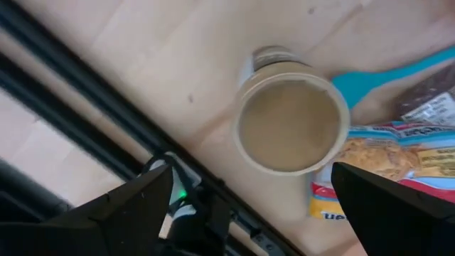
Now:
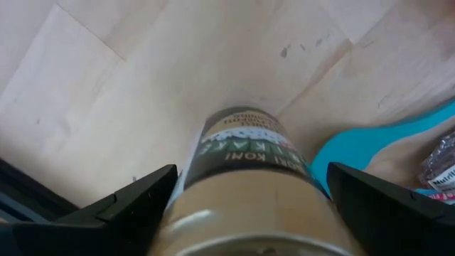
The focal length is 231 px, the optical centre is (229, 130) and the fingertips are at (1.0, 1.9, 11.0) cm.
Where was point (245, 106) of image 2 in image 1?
[278, 47]
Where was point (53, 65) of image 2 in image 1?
out of view
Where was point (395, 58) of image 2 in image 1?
[392, 21]
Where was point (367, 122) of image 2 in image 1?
[365, 68]
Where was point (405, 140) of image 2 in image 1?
[392, 84]
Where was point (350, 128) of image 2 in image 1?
[352, 71]
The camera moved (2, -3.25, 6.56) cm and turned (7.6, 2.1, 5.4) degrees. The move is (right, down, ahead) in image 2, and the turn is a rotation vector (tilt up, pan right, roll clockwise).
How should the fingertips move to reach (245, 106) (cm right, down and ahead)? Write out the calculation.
In image 1: (278, 47)
Lens distortion: small
With the camera's turn undone = (278, 47) rotated by (-7.6, -2.1, -5.4) degrees = (261, 77)
Disparity in y = 77 - 106 = -29 px
Pixels from centre = 77 - 130 = -53 px
Depth = (focal length × move down - pixels from centre × move ahead) / disparity = (231 × (-3.25) - (-53) × 6.56) / (-29) = (-750.75 - (-347.68)) / (-29) = -403.07 / (-29) = 13.9 cm
Right of the camera = (x - centre x) × depth / focal length = (245 - 229) × 13.9 / 231 = 1.0 cm
Down from the camera = (y - centre y) × depth / focal length = (106 - 130) × 13.9 / 231 = -1.4 cm
Offset = (right, down, depth) - fingertips = (1.0, -1.4, 13.9) - (1.0, 1.9, 11.0) = (0.0, -3.3, 2.9) cm
Would the fingertips close on that exact spot? no
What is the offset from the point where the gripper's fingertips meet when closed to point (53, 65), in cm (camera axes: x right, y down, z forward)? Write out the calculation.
In image 1: out of view, so can't triangulate
Estimated depth ≈ 12.9 cm
Right of the camera = (x - centre x) × depth / focal length = (53 - 229) × 12.9 / 231 = -9.8 cm
Down from the camera = (y - centre y) × depth / focal length = (65 - 130) × 12.9 / 231 = -3.6 cm
Offset = (right, down, depth) - fingertips = (-9.8, -3.6, 12.9) - (1.0, 1.9, 11.0) = (-10.8, -5.5, 1.9) cm
Would the fingertips close on that exact spot? no
